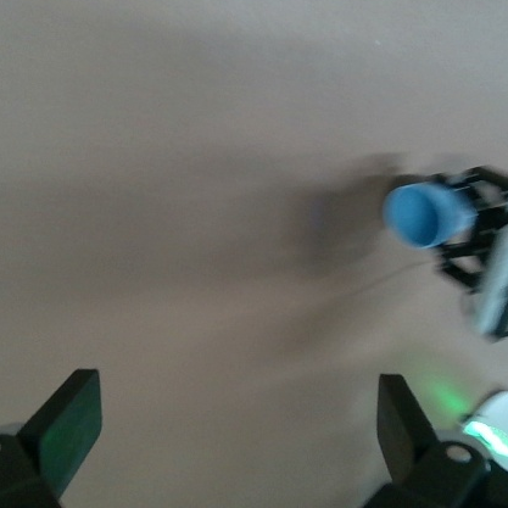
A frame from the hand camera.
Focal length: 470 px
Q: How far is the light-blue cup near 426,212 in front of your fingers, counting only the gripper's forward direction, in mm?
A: 350
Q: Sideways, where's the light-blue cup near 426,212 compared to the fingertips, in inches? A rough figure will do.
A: 7 to the right
